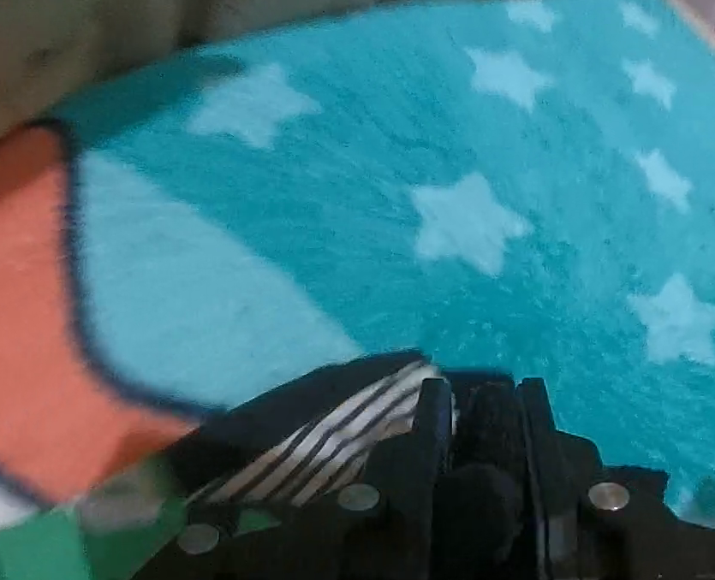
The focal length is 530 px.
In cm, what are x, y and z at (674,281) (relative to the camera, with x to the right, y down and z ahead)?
(16.3, -0.3, 23.7)

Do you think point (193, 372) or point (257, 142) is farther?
point (257, 142)

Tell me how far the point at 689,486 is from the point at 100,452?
0.233 metres

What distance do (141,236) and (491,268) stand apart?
0.143 metres

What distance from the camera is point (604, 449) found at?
7.38 inches

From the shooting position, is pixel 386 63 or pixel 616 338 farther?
pixel 386 63

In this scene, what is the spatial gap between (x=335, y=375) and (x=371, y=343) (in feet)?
0.090

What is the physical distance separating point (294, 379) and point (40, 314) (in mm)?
97

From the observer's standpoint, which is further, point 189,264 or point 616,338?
point 616,338

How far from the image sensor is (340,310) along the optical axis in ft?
0.639

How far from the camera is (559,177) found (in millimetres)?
250

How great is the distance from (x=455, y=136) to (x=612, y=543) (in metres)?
0.213

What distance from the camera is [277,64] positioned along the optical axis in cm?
23.9

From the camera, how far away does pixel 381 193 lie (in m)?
0.221

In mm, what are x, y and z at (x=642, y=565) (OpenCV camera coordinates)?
(37, 39, 57)

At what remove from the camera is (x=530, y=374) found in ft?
0.648

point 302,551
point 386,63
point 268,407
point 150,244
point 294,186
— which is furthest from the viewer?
point 386,63

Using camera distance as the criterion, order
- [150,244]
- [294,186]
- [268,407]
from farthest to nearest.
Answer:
[294,186] > [150,244] > [268,407]

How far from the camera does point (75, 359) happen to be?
0.164 meters

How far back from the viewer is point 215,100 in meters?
0.220

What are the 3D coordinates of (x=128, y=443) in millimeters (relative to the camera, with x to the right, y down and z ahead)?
(-78, 50, 158)

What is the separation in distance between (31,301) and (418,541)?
16.3cm

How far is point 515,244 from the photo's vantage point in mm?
225
